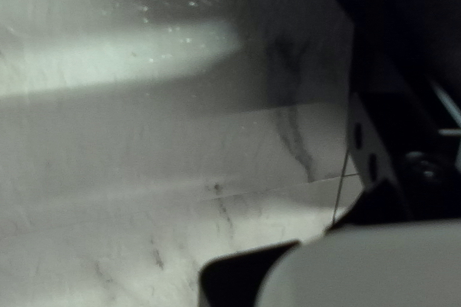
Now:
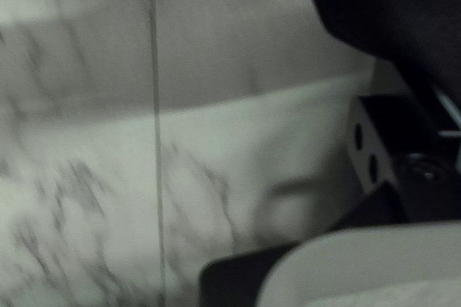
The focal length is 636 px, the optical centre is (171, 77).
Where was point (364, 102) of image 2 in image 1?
on the gripper
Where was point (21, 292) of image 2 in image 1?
out of view
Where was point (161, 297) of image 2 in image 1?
out of view
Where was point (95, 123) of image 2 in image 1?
out of view
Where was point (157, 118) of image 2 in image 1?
out of view
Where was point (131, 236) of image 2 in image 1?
out of view
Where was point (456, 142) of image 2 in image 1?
on the gripper
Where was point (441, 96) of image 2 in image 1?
on the gripper
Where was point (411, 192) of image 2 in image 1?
on the gripper
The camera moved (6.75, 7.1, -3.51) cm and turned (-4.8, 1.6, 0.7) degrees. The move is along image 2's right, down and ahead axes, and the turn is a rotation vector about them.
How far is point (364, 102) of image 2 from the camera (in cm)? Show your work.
Match in image 1: it moves with the camera, so can't triangulate
Estimated depth ≈ 14.3 cm
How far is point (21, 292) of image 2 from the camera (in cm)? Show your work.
Match in image 1: out of view, so can't triangulate
Estimated depth ≈ 43.5 cm
